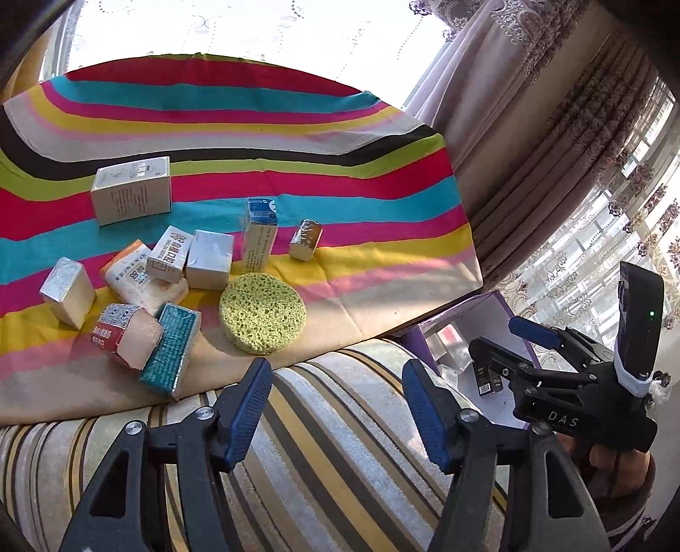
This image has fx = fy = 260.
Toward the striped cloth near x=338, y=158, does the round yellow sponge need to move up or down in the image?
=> Up.
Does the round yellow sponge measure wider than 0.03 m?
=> Yes.
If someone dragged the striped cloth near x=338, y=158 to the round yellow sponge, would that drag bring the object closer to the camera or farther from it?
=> Closer.
